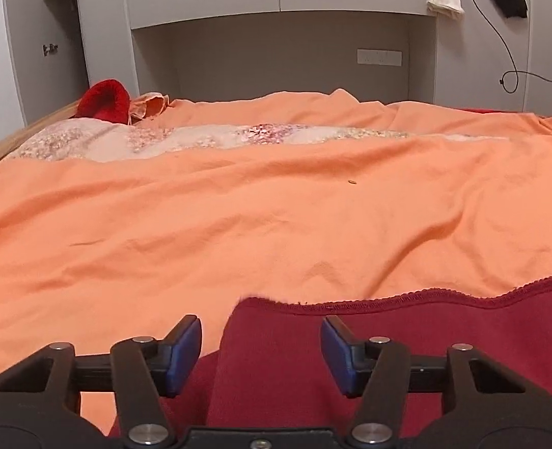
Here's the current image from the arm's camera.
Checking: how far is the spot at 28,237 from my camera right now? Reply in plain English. I'd estimate 1.1 feet.
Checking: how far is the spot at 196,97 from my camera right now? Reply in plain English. I'd estimate 7.1 feet.
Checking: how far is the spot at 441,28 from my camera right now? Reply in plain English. I'd estimate 4.5 feet.
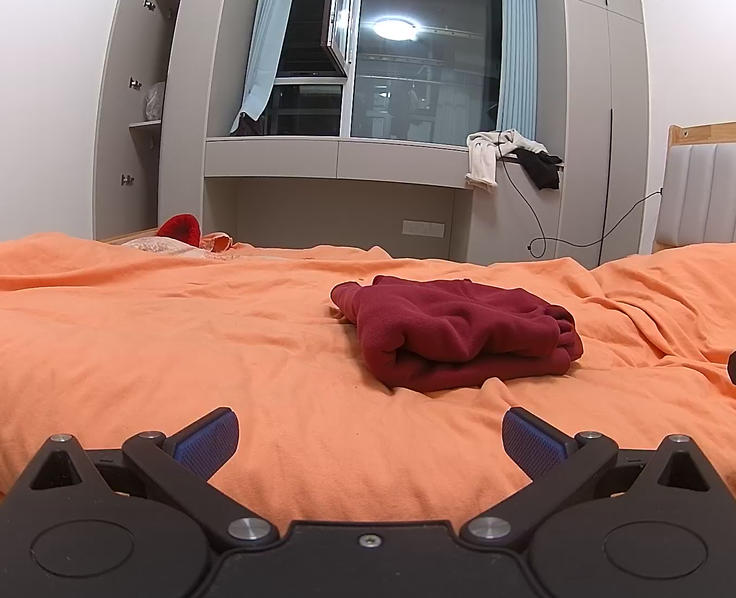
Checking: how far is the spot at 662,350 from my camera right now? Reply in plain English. I'd estimate 1.5 feet.
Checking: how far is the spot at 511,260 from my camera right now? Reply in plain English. I'd estimate 6.5 feet.
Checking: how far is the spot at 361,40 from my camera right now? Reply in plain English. I'd estimate 8.1 feet.
